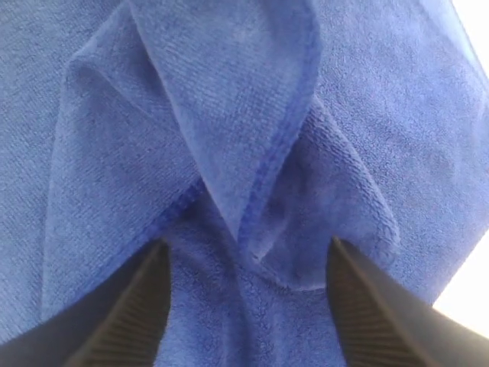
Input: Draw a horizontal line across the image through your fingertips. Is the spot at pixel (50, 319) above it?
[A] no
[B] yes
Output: A
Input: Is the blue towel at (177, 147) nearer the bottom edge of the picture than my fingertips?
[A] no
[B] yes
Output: A
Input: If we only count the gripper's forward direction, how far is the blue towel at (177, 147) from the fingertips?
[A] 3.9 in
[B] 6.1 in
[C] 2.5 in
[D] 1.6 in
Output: D
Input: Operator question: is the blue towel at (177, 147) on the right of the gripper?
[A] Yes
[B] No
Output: B
